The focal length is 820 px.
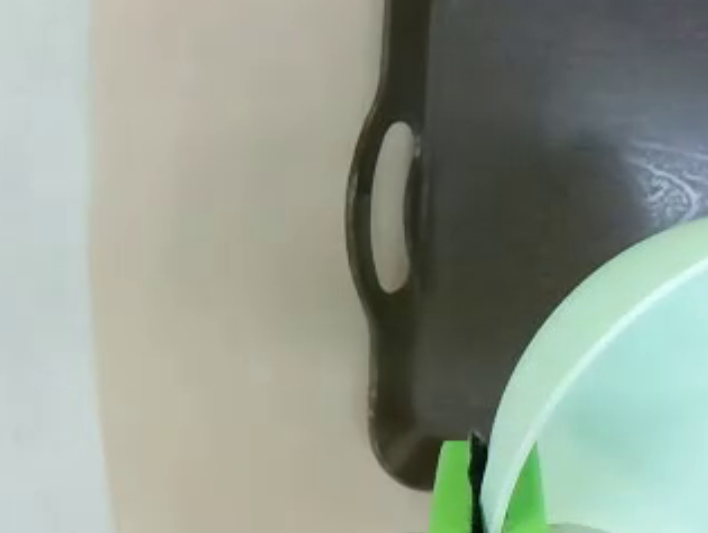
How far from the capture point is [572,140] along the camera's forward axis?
0.390 m

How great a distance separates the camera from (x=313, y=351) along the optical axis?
1.395 feet

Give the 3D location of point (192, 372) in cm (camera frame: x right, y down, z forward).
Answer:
(-8.8, 5.7, 43.4)

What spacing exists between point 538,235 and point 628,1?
0.127m

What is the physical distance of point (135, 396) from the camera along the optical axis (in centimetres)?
44.0

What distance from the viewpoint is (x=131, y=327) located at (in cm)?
43.2

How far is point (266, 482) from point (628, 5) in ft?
1.044

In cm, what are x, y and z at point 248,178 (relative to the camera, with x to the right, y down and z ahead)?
(-5.4, -4.4, 41.1)

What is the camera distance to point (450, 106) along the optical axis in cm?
39.4

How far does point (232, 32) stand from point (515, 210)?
6.65 inches

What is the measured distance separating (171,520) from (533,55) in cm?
32.7

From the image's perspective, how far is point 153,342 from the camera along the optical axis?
43.3cm

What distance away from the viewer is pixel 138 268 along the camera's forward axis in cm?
42.6

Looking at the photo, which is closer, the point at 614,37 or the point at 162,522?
the point at 614,37

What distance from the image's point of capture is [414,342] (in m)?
0.419

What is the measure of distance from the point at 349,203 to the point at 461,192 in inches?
2.23

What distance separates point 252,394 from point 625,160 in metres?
0.229

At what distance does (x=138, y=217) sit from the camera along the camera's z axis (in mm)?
420

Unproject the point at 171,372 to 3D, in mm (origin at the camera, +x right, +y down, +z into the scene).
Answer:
(-99, 58, 435)
